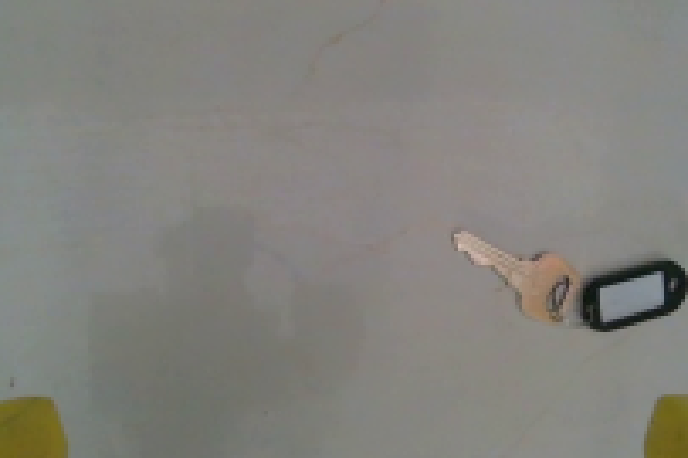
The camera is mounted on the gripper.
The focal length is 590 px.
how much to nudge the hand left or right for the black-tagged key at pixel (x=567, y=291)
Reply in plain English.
From here, 8.1 centimetres right.

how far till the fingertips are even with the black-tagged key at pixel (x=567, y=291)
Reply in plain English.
Something like 11.4 centimetres.

